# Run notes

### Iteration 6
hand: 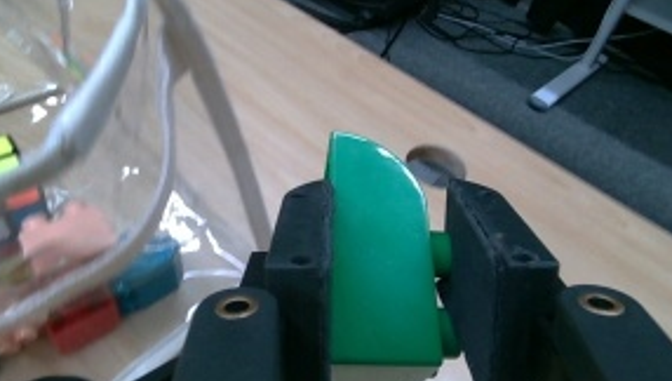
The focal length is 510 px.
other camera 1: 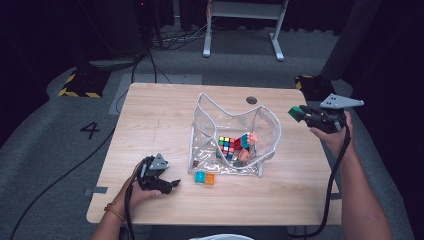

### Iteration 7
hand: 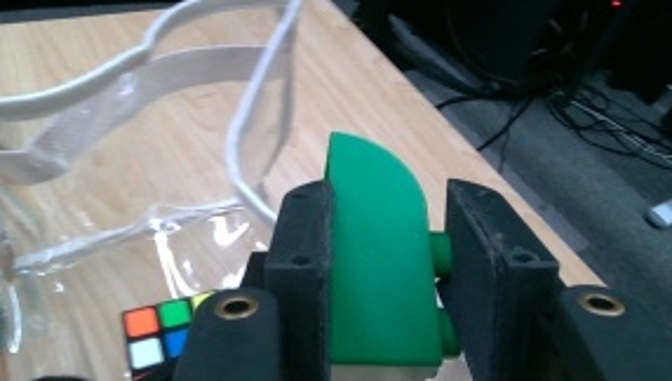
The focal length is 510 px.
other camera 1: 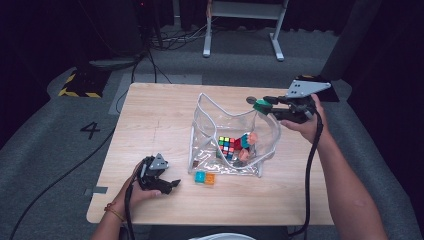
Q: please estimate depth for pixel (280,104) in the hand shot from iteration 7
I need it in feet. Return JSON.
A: {"result_ft": 1.1}
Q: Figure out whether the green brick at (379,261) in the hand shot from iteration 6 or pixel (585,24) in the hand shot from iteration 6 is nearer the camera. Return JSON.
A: {"result": "green brick at (379,261) in the hand shot from iteration 6"}
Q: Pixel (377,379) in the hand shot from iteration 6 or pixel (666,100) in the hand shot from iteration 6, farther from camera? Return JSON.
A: {"result": "pixel (666,100) in the hand shot from iteration 6"}
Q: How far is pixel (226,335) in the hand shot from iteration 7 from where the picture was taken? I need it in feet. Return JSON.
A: {"result_ft": 0.2}
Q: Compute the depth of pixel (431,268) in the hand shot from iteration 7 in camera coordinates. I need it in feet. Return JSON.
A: {"result_ft": 0.3}
